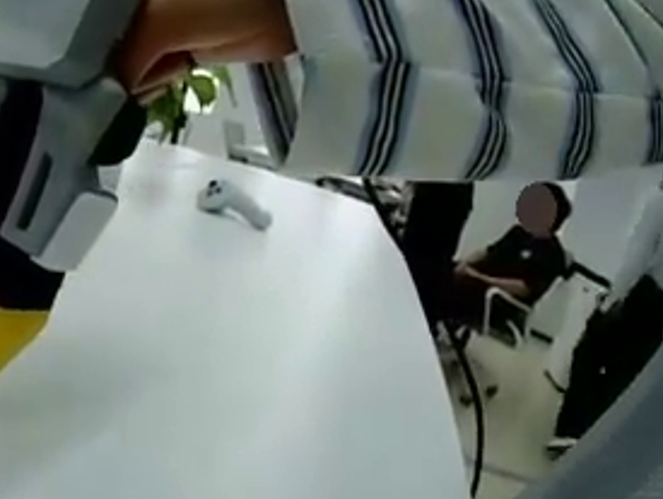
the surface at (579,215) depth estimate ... 402.4 cm
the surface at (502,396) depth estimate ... 291.8 cm
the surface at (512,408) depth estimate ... 280.5 cm
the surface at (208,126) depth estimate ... 473.0 cm
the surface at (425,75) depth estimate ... 19.1 cm
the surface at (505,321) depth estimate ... 245.6 cm
